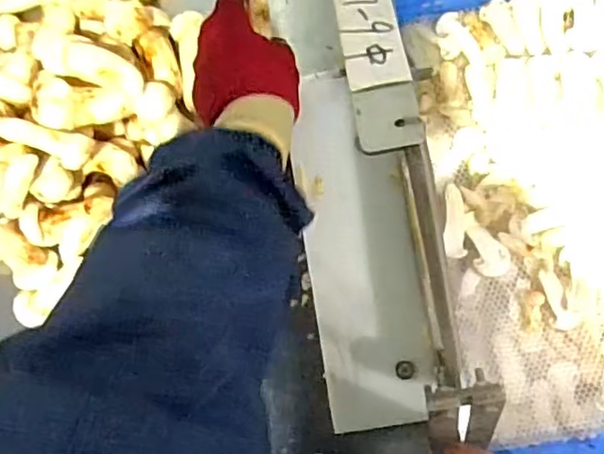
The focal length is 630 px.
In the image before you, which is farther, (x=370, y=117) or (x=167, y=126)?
(x=167, y=126)

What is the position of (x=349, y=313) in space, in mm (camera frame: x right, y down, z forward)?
(42, 76, 554)

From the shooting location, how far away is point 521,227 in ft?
2.494

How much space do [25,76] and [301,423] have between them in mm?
400

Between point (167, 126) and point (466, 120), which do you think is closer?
point (167, 126)

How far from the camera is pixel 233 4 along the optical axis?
1.759 ft

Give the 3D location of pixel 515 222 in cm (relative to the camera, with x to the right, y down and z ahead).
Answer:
(26.1, -0.5, 76.1)

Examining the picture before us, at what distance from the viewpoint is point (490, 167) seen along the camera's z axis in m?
0.778

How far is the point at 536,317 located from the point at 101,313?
1.953 feet

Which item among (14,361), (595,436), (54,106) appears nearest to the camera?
(14,361)

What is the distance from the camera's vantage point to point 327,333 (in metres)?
0.556

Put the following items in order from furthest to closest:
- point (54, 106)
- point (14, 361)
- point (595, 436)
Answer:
point (595, 436), point (54, 106), point (14, 361)

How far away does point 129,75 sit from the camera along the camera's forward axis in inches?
21.28

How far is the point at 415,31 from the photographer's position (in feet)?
2.612

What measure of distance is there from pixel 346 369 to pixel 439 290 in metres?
0.190

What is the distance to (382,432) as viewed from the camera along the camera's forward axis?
56.3cm

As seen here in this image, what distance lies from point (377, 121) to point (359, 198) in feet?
0.868

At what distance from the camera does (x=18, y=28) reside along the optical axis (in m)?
0.621

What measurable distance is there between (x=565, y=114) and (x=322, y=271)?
0.423 m

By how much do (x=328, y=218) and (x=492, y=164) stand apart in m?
0.317

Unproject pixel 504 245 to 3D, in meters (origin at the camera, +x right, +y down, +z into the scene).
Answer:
(0.246, 0.023, 0.756)

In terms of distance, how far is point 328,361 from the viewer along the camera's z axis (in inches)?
21.75

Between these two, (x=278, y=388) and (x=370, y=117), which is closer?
(x=370, y=117)
